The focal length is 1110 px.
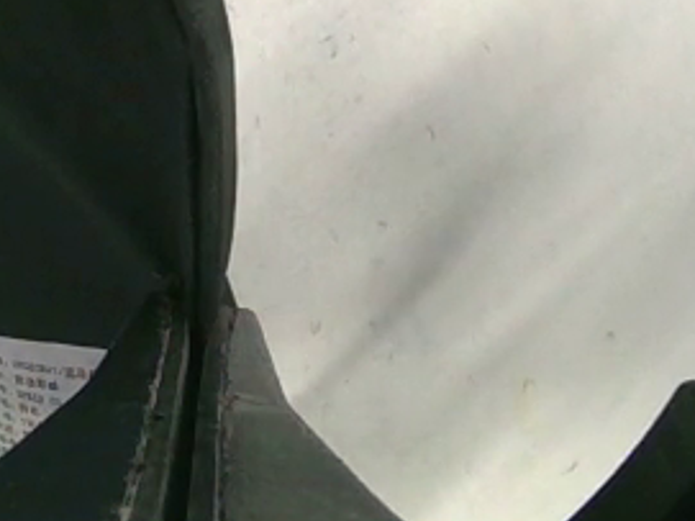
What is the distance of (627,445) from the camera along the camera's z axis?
501mm

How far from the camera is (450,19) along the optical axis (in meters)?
0.400

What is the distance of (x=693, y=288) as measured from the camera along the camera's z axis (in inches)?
19.77

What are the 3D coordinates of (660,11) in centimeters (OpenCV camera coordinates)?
(12.5, -10.1, 45.5)

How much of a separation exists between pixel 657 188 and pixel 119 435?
0.410 metres

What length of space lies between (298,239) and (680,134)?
0.186 metres

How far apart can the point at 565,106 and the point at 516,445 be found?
138mm

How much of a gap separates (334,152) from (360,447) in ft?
0.369

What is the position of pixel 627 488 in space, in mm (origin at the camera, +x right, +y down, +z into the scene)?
(65, 53, 272)

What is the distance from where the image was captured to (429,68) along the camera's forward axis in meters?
0.400

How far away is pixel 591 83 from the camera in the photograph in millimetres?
444

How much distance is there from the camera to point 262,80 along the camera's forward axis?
36.5 centimetres

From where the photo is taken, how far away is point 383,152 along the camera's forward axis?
39.7 cm

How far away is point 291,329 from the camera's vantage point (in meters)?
0.392

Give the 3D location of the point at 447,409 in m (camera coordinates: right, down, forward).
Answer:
(0.037, 0.057, 0.440)

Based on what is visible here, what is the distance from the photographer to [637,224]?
474mm
